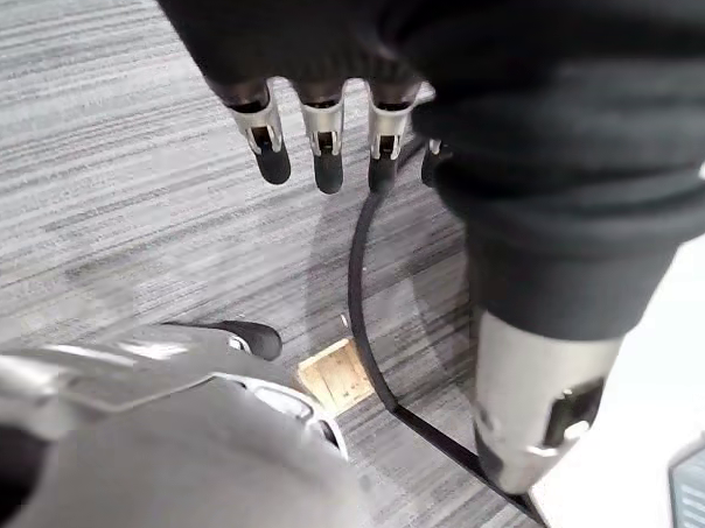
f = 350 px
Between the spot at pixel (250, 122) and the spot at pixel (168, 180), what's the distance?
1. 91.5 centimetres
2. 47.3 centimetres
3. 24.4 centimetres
2

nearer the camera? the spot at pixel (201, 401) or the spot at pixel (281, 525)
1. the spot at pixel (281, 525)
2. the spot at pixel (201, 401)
1

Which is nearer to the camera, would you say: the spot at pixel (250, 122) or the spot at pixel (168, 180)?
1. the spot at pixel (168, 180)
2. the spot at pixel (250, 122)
2

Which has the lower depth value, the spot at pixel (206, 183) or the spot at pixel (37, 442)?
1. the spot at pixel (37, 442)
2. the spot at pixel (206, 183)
1

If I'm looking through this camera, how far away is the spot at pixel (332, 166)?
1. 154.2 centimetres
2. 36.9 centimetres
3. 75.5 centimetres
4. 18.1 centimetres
4

